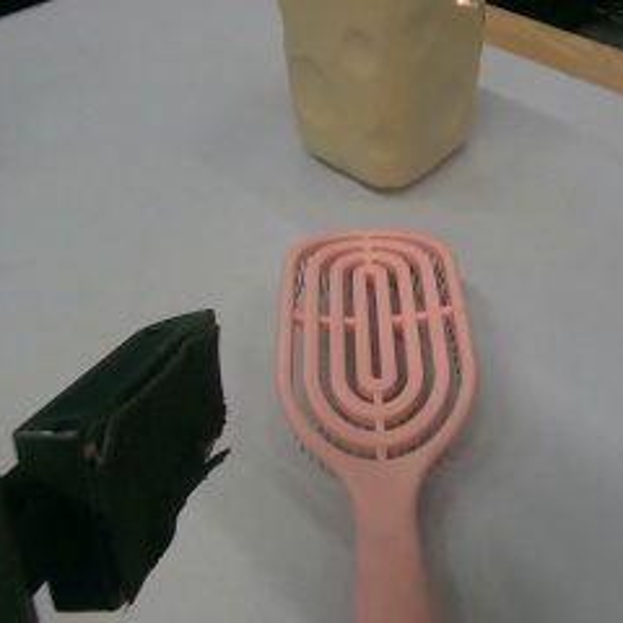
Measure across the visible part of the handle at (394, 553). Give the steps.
Physical size ≈ 2.0 cm
Endpoints: (358, 555), (422, 553)
Size in the image = √((422 - 358)² + (555 - 553)²) = 64 px
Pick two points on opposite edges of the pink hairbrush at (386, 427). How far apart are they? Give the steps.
Physical size ≈ 5.7 cm
Endpoints: (292, 427), (460, 427)
Size in the image = 460 - 292 = 168 px
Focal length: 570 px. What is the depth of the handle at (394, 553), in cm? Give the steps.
Distance = focal length · physical size / size in the image = 570 · 2.0 / 64 = 17.8 cm
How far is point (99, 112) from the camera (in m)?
0.366
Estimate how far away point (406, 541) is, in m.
0.176
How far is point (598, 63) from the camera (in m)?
0.434
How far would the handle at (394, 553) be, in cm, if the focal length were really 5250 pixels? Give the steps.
Distance = focal length · physical size / size in the image = 5250 · 2.0 / 64 = 164.1 cm
